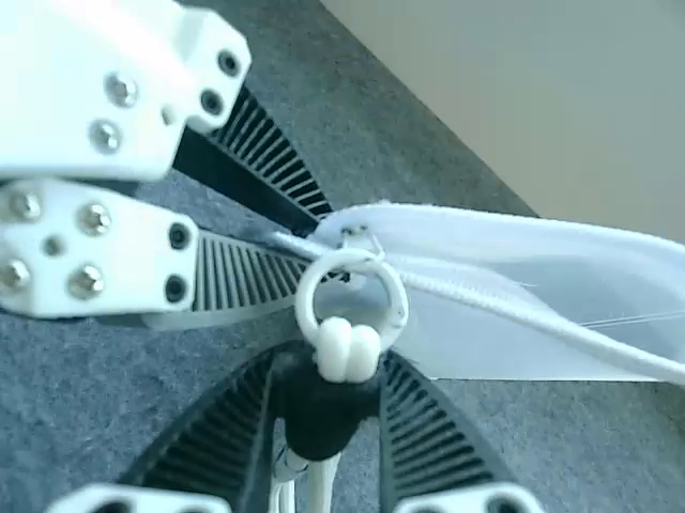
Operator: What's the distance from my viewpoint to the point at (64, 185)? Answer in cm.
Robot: 7.6
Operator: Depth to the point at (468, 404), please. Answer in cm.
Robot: 32.8
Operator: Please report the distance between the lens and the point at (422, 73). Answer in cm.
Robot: 49.9
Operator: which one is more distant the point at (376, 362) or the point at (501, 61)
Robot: point at (501, 61)
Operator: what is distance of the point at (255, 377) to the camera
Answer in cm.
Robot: 10.4
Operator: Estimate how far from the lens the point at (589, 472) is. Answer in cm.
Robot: 34.9
